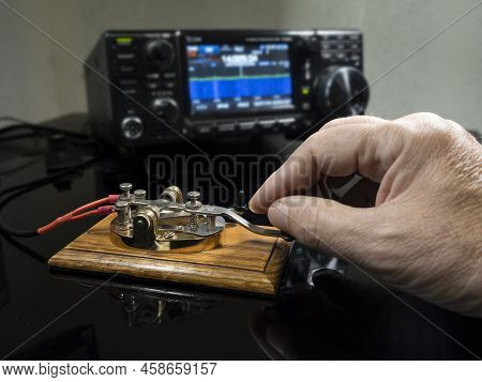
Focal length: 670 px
Q1. Estimate the real-world distance between the wooden base @ x=189, y=269 and the radio transceiver @ x=221, y=83.
[1] 256 mm [2] 131 mm
A1. 1

Q2. What's the depth of the wooden base in this frame?
[1] 375 mm [2] 102 mm [3] 196 mm [4] 53 mm
A2. 1

Q3. Tell me if the blue radio display is beyond 1000 mm from the camera.
[1] Yes [2] No
A3. 2

Q4. What's the z-distance of the radio transceiver from the camera?
[1] 590 mm [2] 945 mm
A4. 1

Q5. Is point x=57, y=325 nearer the camera than point x=189, y=127 is?
[1] Yes [2] No
A5. 1

Q6. What is the distance between the camera and point x=465, y=304?
[1] 341 mm [2] 187 mm [3] 1141 mm [4] 624 mm
A6. 1

